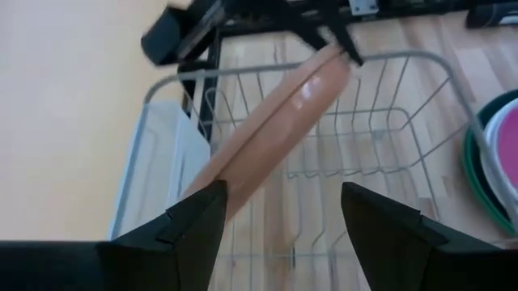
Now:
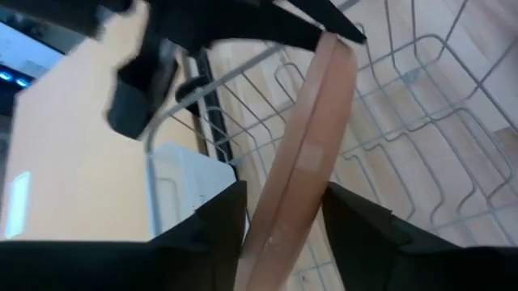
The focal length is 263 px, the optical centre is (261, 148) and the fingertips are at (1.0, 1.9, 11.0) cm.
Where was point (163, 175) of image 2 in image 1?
[152, 127]
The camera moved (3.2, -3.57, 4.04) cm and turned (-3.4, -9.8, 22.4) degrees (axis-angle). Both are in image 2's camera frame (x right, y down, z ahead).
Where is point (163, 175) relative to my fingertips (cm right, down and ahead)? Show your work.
In image 1: (152, 127)
Lens distortion: small
With the camera's turn undone = (152, 127) rotated by (3.4, 9.8, -22.4) degrees = (198, 146)
Disparity in x = 198 − 163 = 35 px
Pixels from centre = 198 − 261 = -63 px
Depth = (focal length × move right − pixels from centre × move ahead) / disparity = (263 × 3.2 − (-63) × 4.04) / 35 = (841.6 − (-254.52)) / 35 = 1096.12 / 35 = 31.3 cm
Right of the camera = (x − centre x) × depth / focal length = (163 − 261) × 31.3 / 263 = -11.7 cm
Down from the camera = (y − centre y) × depth / focal length = (175 − 148) × 31.3 / 263 = 3.2 cm
From the fingertips = (right, down, depth) − fingertips = (-11.7, 3.2, 31.3) − (1.0, 1.9, 11.0) = (-12.7, 1.3, 20.3) cm
Would the fingertips close on that exact spot? no
